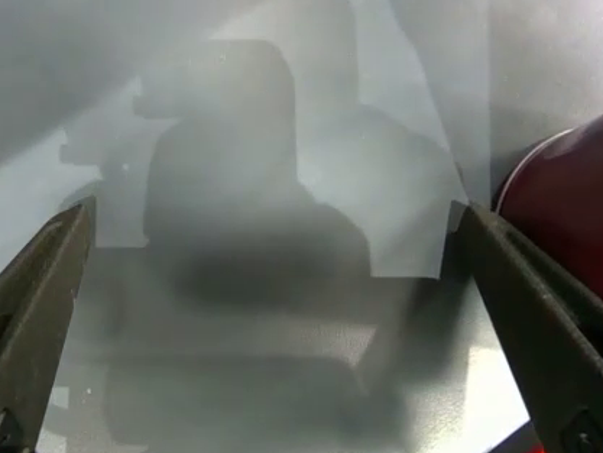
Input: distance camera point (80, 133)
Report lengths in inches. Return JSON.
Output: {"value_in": 5}
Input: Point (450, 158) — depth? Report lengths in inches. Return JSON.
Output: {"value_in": 5}
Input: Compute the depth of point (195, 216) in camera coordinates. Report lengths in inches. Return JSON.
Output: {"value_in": 5}
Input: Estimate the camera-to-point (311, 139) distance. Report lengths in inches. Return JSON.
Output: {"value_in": 5}
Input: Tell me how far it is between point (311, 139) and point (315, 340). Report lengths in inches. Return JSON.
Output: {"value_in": 2}
